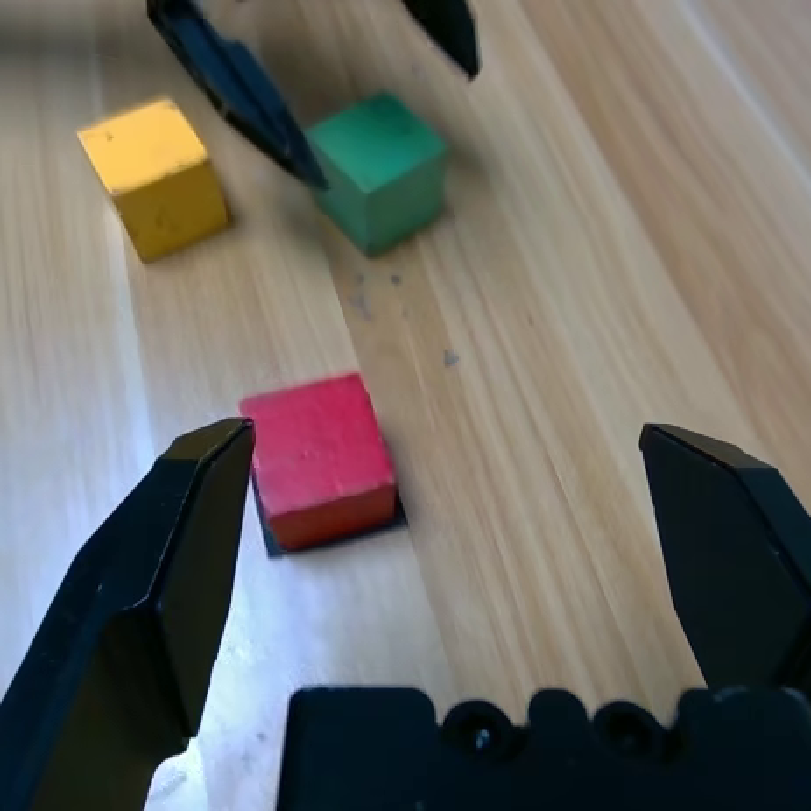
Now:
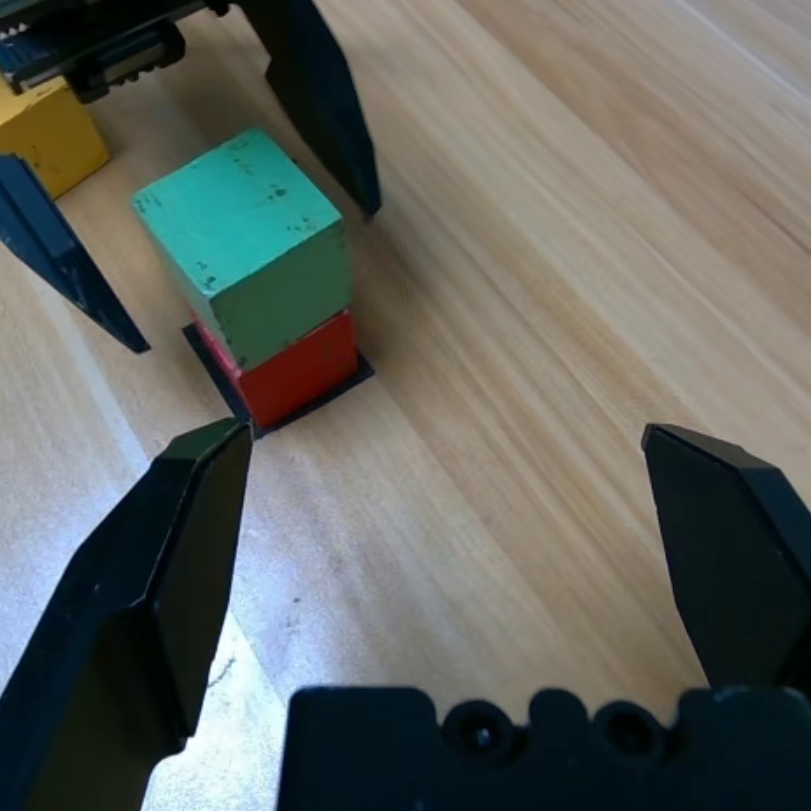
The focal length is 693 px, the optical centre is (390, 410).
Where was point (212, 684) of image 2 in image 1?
[157, 795]
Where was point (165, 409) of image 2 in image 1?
hidden
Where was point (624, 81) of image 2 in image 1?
[748, 286]
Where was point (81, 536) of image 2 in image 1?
hidden
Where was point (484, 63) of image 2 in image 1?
[612, 228]
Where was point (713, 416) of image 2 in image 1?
hidden
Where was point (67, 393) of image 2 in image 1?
[115, 452]
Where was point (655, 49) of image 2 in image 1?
[790, 261]
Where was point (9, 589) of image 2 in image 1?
[4, 633]
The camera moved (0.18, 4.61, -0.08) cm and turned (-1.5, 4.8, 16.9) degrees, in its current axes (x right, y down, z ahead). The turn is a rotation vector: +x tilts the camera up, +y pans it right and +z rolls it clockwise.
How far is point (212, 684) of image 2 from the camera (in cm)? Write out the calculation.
In image 1: (157, 795)
Lens distortion: small
Without the rotation = (157, 795) rotated by (1.5, -4.8, -16.9) degrees = (218, 841)
Shift in y = 841 - 684 = 157 px
Pixels from centre = 841 - 410 = 431 px
Depth = (focal length × move down - pixels from centre × move ahead) / shift = (693 × 4.61 - 431 × (-0.08)) / 157 = (3194.73 - (-34.48)) / 157 = 3229.21 / 157 = 20.6 cm
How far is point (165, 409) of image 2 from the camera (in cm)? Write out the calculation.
In image 1: hidden, so can't triangulate
Depth by eye ≈ 23.8 cm
